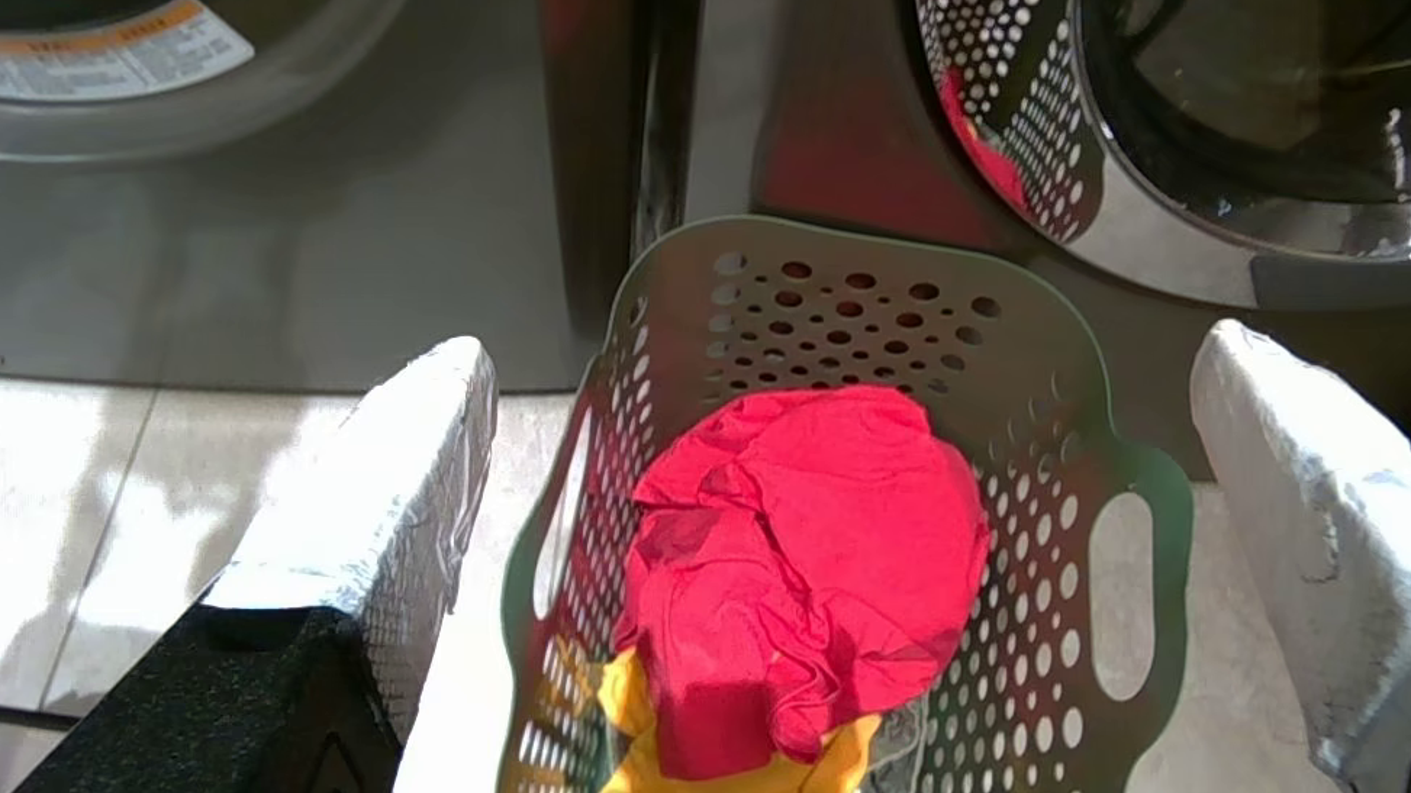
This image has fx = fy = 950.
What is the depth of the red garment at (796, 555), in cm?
62.6
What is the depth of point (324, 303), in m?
0.640
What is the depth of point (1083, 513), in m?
0.506
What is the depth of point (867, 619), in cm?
57.4
